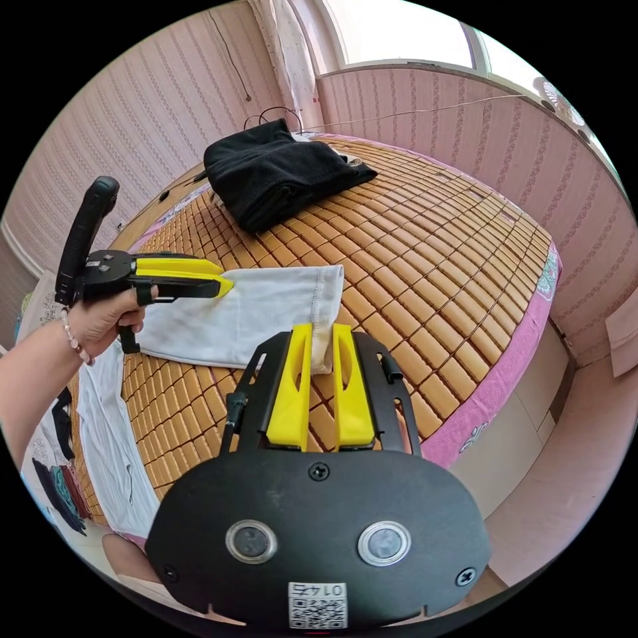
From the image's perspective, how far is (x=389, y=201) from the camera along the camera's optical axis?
0.893 ft

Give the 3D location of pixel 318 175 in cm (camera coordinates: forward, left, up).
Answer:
(25.4, 0.4, 25.0)

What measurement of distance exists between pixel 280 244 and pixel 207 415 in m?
0.262

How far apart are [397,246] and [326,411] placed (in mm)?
224

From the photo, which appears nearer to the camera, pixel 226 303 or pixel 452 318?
pixel 452 318

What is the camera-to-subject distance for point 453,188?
268 millimetres

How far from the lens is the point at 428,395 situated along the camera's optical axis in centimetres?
15.3

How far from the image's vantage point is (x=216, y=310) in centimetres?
24.0

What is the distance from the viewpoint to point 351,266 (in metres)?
0.229

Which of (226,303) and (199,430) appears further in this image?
(226,303)

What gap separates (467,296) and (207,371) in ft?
1.113

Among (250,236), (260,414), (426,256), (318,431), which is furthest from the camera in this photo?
(250,236)

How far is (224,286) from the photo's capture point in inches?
9.22

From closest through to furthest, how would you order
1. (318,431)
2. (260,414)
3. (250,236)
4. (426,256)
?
(260,414), (318,431), (426,256), (250,236)

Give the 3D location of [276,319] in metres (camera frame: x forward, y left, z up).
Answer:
(0.215, 0.052, 0.006)

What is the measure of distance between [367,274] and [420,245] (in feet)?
0.307

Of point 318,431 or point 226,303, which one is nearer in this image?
point 318,431

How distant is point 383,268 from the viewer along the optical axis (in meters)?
0.218

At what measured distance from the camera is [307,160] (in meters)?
0.246

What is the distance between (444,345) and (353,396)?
0.150m

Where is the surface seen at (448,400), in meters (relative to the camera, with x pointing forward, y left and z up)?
(0.146, -0.124, -0.073)

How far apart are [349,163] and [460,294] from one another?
1.050 ft

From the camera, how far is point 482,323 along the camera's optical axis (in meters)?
0.164
